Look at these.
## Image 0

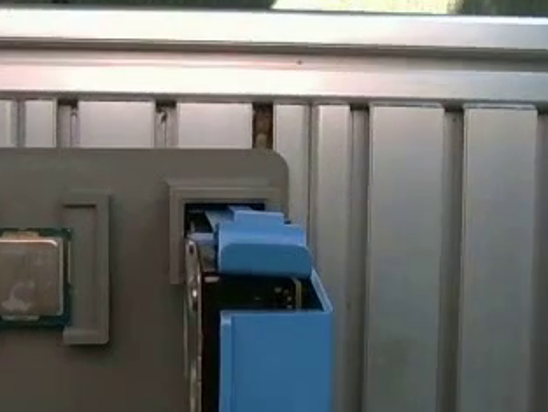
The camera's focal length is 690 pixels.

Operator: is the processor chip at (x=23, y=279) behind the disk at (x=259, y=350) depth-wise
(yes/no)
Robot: yes
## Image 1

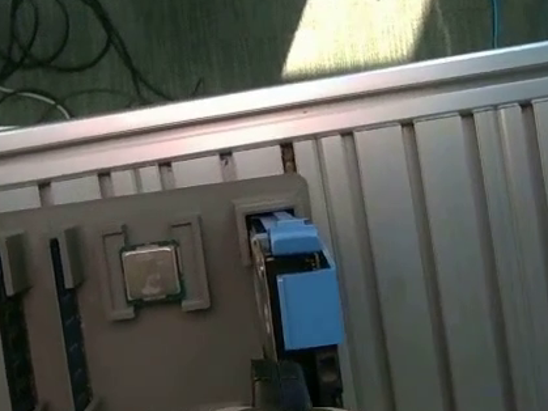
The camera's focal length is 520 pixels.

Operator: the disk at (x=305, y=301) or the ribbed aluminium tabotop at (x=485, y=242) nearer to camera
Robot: the disk
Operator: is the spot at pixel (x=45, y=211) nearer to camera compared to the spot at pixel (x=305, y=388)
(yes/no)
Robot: no
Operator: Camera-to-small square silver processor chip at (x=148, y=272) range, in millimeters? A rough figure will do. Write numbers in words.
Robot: three hundred sixteen millimetres
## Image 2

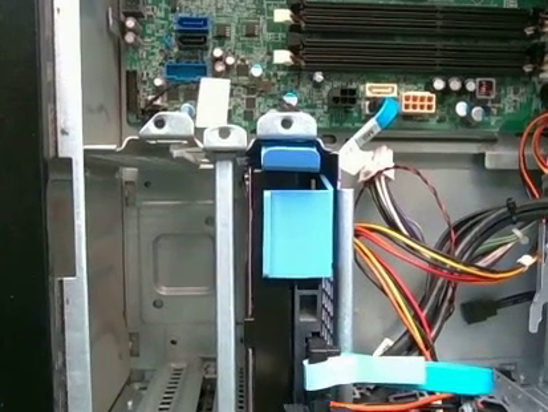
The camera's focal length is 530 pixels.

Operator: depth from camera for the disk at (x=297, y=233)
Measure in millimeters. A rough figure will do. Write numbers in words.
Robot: one hundred fifty-five millimetres
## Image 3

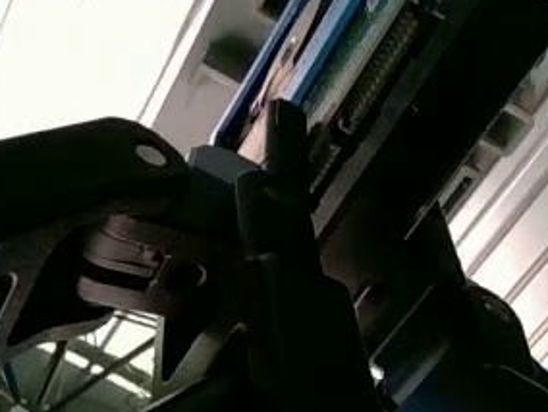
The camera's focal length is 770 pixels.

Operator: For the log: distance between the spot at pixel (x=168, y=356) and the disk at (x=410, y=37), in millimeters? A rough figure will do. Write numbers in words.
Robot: sixty-seven millimetres
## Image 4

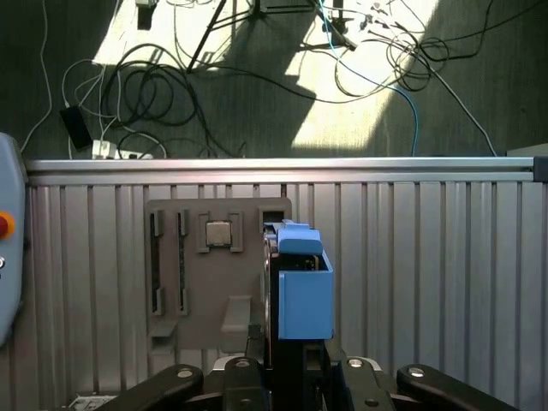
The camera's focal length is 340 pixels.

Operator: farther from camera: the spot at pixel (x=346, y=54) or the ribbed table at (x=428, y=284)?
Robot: the spot at pixel (x=346, y=54)
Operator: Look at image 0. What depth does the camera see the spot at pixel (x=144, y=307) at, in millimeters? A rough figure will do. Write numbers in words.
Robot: two hundred seventy-three millimetres
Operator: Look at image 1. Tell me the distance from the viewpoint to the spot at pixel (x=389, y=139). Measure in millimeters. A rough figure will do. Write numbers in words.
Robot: three hundred forty millimetres
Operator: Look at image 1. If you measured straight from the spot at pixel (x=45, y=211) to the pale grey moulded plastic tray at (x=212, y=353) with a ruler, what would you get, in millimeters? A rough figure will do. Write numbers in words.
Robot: one hundred forty millimetres
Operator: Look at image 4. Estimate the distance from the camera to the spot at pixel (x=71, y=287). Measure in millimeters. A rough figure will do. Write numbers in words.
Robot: four hundred eighty-eight millimetres
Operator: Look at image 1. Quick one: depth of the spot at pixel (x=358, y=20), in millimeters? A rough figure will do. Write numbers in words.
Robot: one thousand one hundred sixty-eight millimetres
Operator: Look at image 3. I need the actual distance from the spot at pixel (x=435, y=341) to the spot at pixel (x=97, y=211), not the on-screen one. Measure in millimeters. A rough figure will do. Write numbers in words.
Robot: fifty-nine millimetres
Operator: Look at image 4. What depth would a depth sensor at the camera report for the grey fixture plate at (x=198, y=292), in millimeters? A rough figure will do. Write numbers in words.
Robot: four hundred eighty-nine millimetres
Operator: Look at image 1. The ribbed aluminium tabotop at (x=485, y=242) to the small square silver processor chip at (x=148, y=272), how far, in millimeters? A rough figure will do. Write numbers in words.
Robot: two hundred twenty millimetres
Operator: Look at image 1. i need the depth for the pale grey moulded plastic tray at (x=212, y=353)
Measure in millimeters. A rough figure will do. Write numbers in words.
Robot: three hundred thirty-three millimetres
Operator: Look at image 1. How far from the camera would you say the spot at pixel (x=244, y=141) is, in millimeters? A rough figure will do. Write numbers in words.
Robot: three hundred thirty-five millimetres
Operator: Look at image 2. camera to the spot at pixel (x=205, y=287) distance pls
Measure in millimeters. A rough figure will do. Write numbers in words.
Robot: three hundred ten millimetres
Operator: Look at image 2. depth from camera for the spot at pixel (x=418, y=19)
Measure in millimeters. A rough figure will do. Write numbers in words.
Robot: two hundred ninety-one millimetres
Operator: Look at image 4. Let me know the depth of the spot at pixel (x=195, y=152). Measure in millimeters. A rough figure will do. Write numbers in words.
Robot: one thousand three hundred twenty-two millimetres
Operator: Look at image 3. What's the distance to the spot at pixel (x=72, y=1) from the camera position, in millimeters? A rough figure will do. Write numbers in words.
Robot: four hundred seventy-nine millimetres
